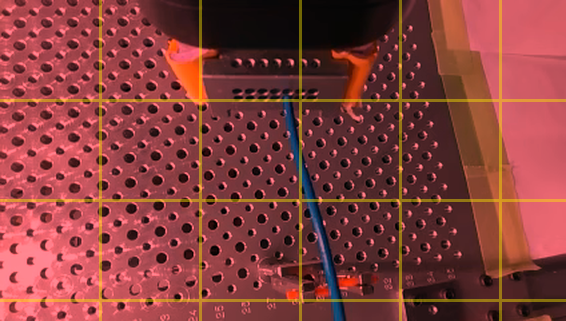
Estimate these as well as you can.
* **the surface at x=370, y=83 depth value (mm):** 381
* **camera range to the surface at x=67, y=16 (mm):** 340
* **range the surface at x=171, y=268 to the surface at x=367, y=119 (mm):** 211
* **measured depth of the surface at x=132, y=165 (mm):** 320
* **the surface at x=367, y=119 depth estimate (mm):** 371
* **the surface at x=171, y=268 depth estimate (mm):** 308
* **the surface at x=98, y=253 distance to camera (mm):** 300
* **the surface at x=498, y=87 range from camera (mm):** 410
